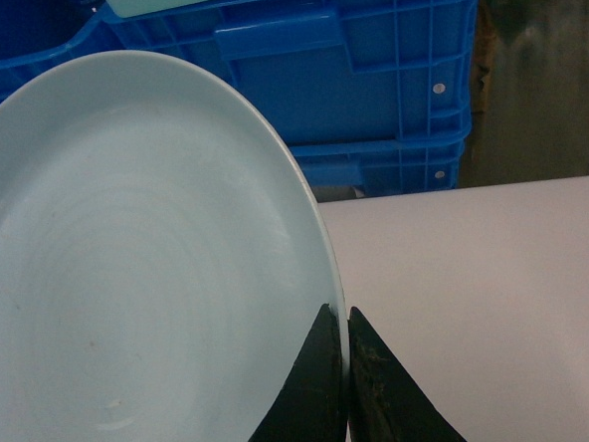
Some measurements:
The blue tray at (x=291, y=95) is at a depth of 15 inches.
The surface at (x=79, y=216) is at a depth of 6 inches.
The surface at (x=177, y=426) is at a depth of 5 inches.
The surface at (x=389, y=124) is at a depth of 15 inches.
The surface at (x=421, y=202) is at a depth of 16 inches.
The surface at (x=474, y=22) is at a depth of 13 inches.
